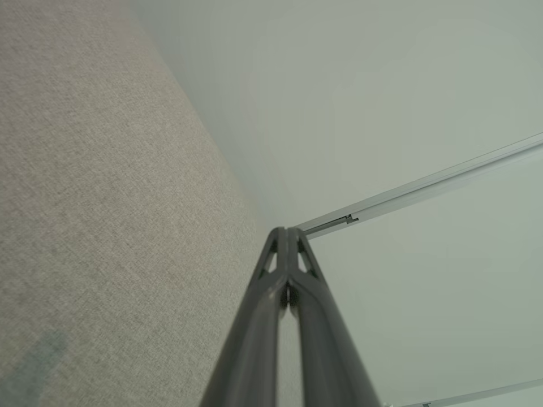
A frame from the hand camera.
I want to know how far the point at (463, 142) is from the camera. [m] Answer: 0.59 m
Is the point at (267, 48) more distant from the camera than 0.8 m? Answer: no
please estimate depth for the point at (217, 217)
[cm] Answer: 32 cm
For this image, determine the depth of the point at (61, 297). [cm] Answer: 15 cm
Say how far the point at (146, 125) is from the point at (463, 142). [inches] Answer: 25 in
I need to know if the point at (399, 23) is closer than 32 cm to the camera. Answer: no
